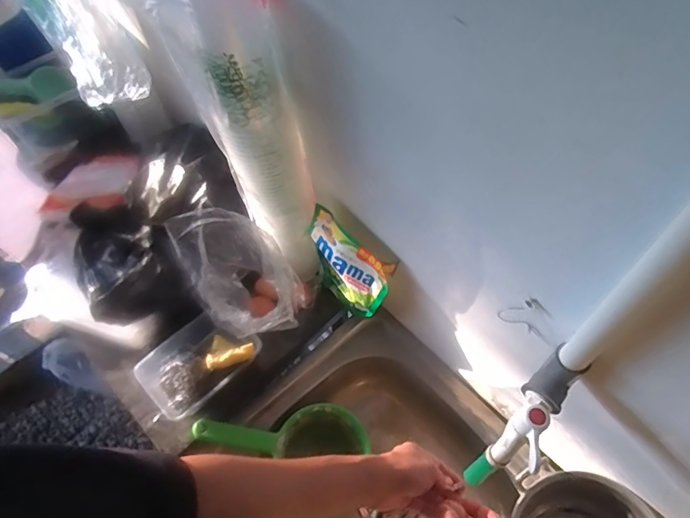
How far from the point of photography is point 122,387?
75.0cm

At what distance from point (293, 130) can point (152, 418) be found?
19.56 inches

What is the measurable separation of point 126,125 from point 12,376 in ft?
2.954

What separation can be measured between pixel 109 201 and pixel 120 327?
0.771 ft

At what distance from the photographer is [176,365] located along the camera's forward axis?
700 mm

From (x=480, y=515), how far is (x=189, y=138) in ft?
2.545

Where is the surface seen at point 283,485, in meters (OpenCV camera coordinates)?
(-0.059, 0.215, 0.446)

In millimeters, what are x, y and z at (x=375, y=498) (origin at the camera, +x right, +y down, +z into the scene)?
(34, 269, 526)

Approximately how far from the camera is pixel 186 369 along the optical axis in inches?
27.89

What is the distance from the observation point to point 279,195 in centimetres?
64.4

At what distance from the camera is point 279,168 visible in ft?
1.985

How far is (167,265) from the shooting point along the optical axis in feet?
2.463

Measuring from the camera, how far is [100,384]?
55.23 inches

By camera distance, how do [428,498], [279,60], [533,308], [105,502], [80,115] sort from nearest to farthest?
[105,502] → [533,308] → [279,60] → [428,498] → [80,115]

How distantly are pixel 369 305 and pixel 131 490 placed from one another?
1.346ft

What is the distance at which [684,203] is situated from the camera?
1.768 ft

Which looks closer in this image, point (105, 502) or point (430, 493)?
point (105, 502)

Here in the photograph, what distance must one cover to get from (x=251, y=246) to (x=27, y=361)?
117.1 centimetres

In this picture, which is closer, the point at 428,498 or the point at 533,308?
the point at 533,308

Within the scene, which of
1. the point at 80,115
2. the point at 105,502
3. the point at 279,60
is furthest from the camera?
the point at 80,115

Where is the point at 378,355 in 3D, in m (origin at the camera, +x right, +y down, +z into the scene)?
(0.058, 0.168, 0.819)

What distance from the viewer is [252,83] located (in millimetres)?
495

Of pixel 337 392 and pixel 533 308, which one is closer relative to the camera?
pixel 533 308
